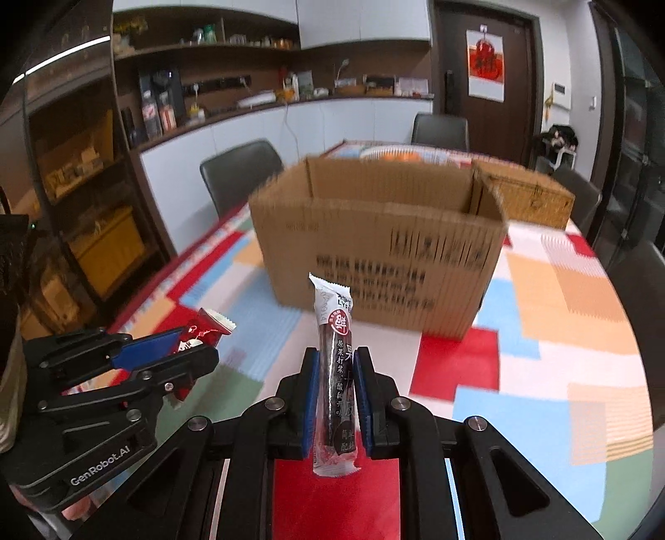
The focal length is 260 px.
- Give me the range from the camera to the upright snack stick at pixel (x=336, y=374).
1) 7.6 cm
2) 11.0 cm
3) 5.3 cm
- 2)
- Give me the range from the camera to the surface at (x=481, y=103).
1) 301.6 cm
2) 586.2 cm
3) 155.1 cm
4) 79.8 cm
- 3)
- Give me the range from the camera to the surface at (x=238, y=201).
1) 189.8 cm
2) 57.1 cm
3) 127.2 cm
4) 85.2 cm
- 4)
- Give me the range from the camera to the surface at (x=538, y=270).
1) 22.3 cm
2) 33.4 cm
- 2)
